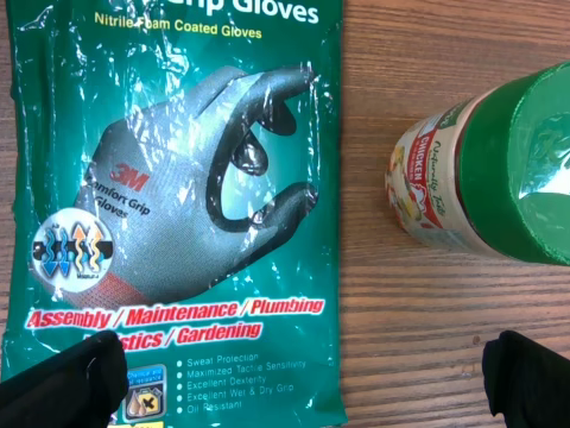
If the camera image were accidentally flipped horizontally twice, which side of the gripper would the green glove pack at x=168, y=178 be on, right or left?
A: right
B: left
Answer: B: left
If the image were flipped horizontally, which would be further left, the green glove pack at x=168, y=178 or the jar at x=536, y=161?
A: the jar
B: the green glove pack
Answer: A: the jar
Would turning the camera right swing it away from or toward the jar at x=536, y=161?
A: away from
B: toward
Answer: B: toward
